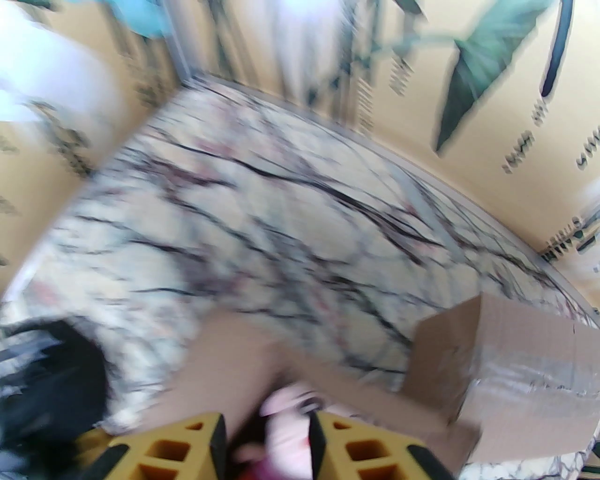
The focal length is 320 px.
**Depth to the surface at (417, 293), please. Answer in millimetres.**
366mm

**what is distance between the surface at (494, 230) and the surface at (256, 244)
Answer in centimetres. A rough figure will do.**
36cm

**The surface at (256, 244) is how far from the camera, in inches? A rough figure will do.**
16in

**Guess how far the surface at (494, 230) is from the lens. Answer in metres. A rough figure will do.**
0.38m

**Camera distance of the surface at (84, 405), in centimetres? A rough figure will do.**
10cm

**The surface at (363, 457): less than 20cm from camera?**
yes

